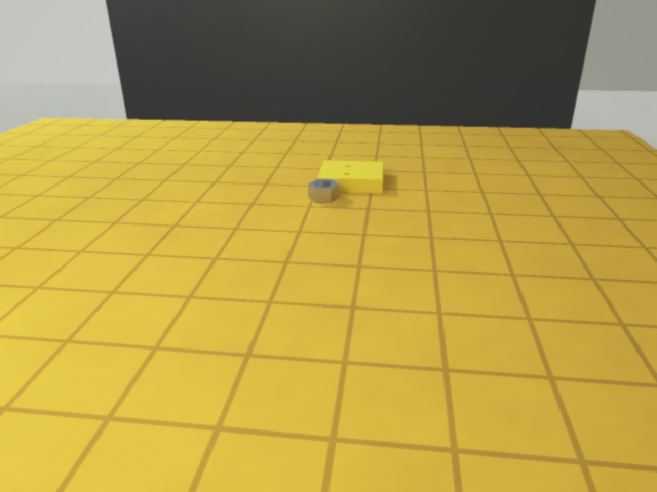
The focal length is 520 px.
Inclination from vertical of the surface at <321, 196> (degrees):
0
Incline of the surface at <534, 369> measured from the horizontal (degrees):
0
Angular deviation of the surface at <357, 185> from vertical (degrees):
1
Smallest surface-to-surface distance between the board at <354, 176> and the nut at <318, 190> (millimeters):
4
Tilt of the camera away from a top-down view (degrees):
63
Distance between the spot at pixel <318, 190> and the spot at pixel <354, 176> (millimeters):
47
